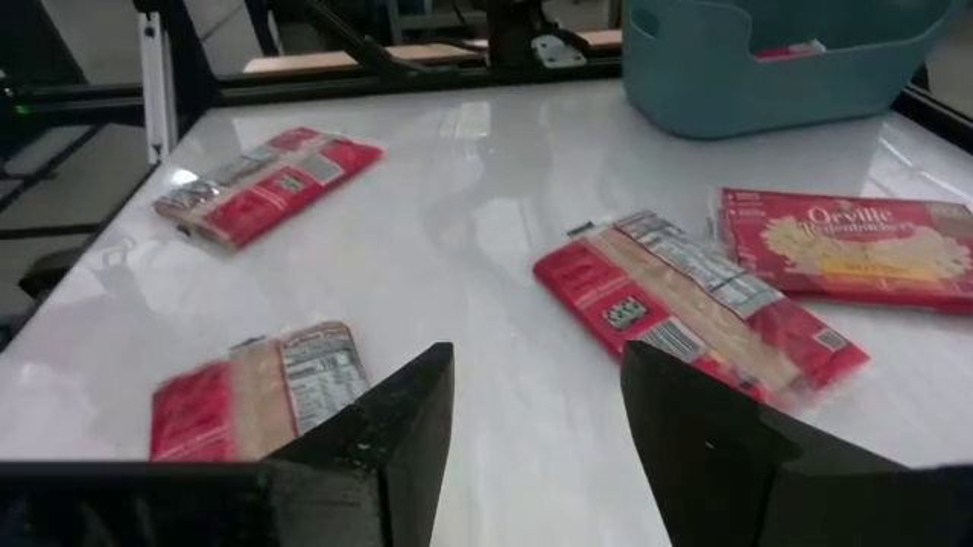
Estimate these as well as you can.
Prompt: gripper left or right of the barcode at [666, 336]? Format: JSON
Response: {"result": "left"}

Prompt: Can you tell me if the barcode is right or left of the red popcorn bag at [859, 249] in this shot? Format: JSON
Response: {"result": "left"}

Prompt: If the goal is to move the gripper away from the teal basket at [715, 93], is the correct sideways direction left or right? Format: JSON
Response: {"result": "left"}

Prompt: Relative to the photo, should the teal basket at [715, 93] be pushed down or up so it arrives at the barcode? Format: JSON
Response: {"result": "down"}

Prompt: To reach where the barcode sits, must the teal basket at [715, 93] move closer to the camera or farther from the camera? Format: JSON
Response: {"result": "closer"}

